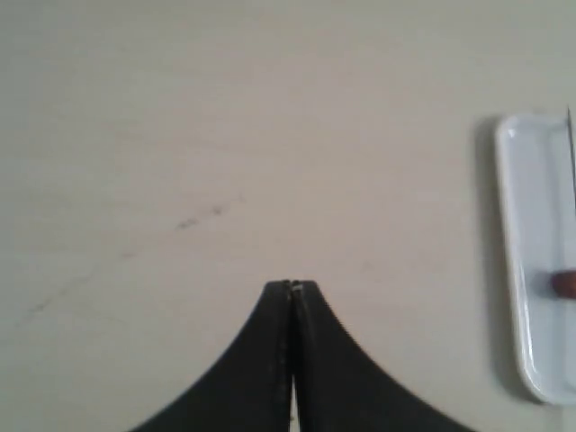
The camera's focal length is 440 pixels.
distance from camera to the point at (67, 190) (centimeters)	36
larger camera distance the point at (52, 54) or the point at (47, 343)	point at (52, 54)
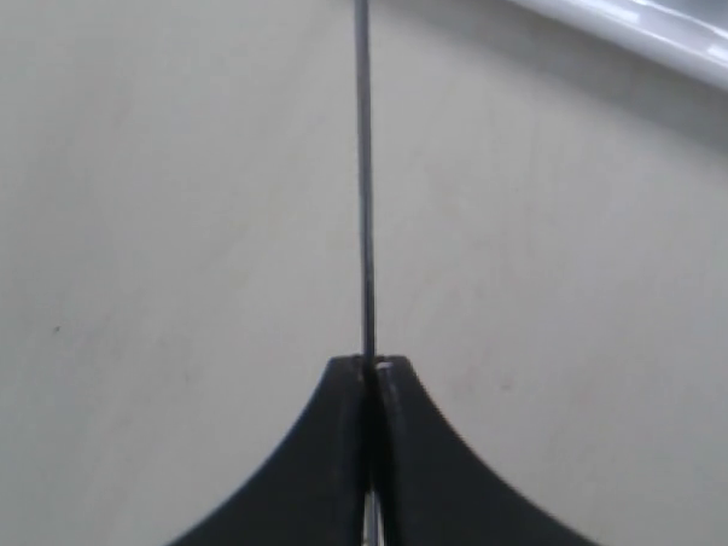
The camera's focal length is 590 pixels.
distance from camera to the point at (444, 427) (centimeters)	9
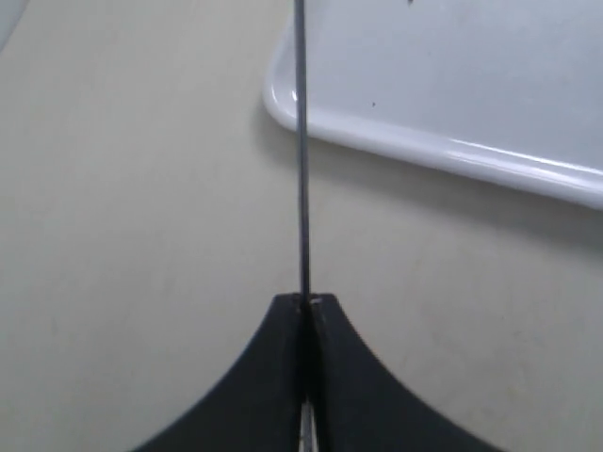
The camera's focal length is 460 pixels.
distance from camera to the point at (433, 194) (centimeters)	21
